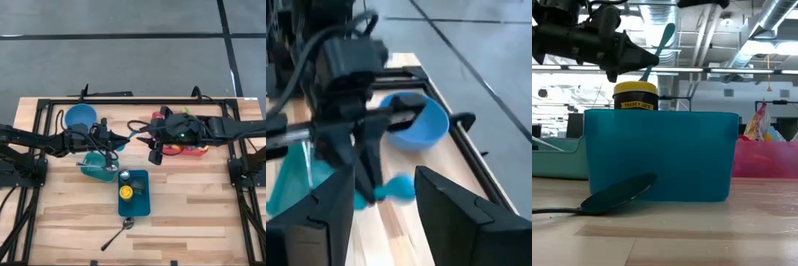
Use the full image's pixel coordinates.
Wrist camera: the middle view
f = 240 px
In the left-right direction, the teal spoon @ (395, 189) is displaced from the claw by 17 millimeters right.
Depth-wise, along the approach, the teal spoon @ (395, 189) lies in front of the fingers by 83 millimeters.
